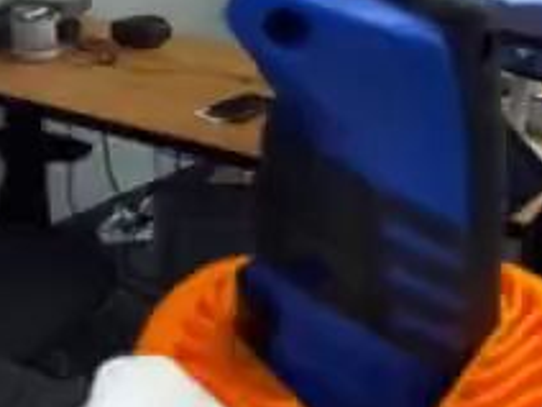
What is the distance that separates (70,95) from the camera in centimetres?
175.8

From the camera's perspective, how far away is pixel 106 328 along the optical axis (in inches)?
91.33

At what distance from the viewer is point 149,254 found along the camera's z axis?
2596 millimetres

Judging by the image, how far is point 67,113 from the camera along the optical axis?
67.07 inches

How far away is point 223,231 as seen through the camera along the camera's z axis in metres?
1.073

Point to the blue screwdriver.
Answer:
(377, 236)

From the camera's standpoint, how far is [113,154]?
2.804m

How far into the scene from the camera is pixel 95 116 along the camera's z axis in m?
1.674

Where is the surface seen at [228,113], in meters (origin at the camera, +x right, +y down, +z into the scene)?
(-0.073, -0.160, 1.679)

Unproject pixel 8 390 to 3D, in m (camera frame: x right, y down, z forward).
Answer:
(-0.127, 0.091, 0.469)

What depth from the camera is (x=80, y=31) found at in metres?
2.143
